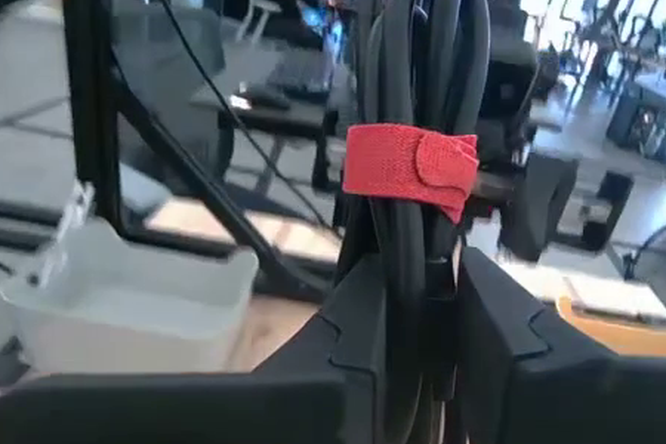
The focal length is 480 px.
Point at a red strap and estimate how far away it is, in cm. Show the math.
Position in the image: (407, 163)
Endpoints: (345, 161), (473, 180)
Size in the image = sqrt((473 - 345)^2 + (180 - 161)^2) = 129 px
Actual size: about 2.5 cm
Depth = focal length * actual size / size in the image = 480 * 2.5 / 129 = 9.3 cm
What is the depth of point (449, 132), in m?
0.10
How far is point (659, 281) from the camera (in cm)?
198.9
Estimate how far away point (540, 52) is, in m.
0.28
